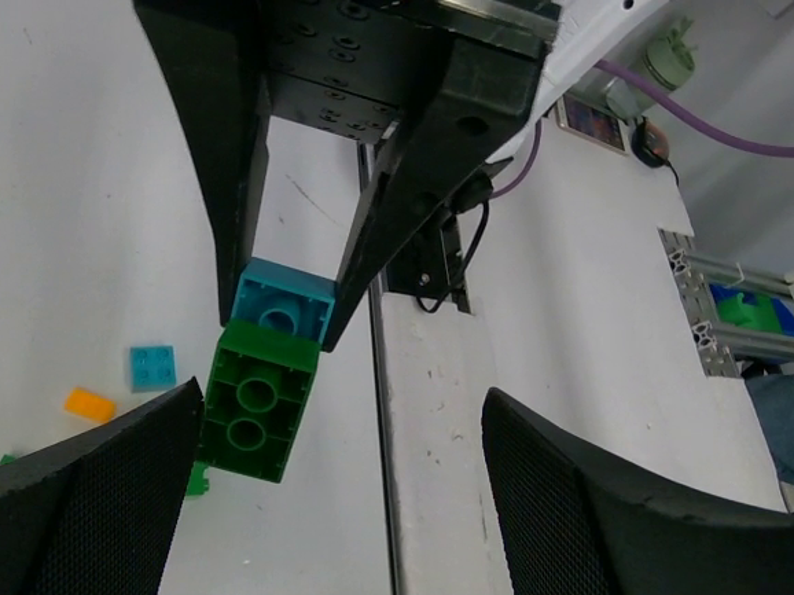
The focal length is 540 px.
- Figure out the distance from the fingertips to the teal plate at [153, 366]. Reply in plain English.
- About 30 cm straight-line.
